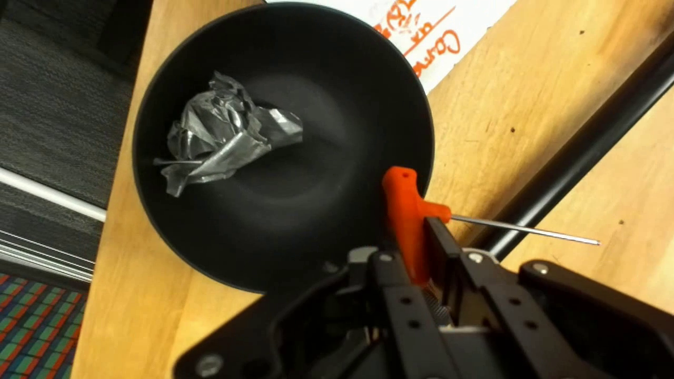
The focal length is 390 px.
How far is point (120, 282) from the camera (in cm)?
28.9
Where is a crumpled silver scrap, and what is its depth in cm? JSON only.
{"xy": [220, 135], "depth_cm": 23.4}
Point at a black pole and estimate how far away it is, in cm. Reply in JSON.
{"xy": [585, 150], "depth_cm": 30.5}
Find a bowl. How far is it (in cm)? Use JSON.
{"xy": [316, 163], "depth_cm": 28.9}
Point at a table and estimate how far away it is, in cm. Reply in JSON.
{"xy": [137, 305], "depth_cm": 29.7}
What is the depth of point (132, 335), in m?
0.304
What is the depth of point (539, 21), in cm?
30.3
